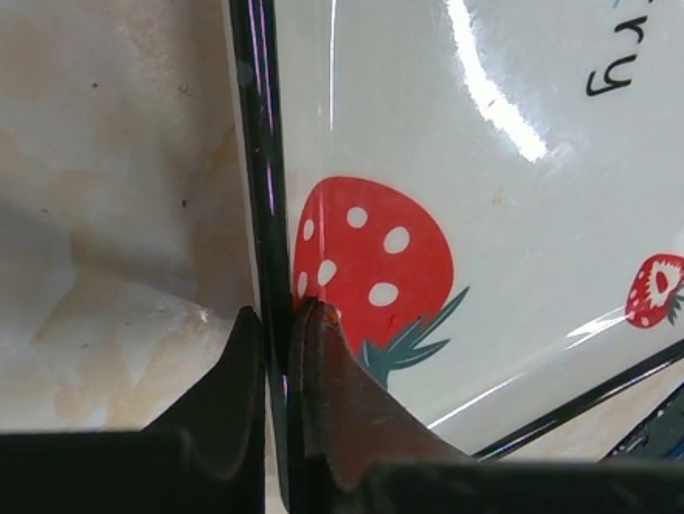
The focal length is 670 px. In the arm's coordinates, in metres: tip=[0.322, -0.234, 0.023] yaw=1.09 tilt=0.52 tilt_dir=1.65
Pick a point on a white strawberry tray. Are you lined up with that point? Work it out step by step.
White strawberry tray: pixel (611, 56)
Spot straight below the gripper: (276, 300)
Offset right in the image ≈ 0.089 m
Offset up in the image ≈ 0.045 m
Image right, in the arm's axes = (cos(yaw), sin(yaw)) = (cos(1.09), sin(1.09)) = (0.462, 0.887)
Image up, in the arm's axes = (-sin(yaw), cos(yaw)) = (-0.887, 0.462)
Move = offset right · image right + offset up · image up = 0.089 · (0.462, 0.887) + 0.045 · (-0.887, 0.462) = (0.001, 0.100) m
Target = tip + move = (0.322, -0.234) + (0.001, 0.100) = (0.323, -0.134) m
Length of the move = √(0.001² + 0.100²) = 0.100 m
Lined up (within 0.02 m)? 0.100 ≥ 0.02, so no
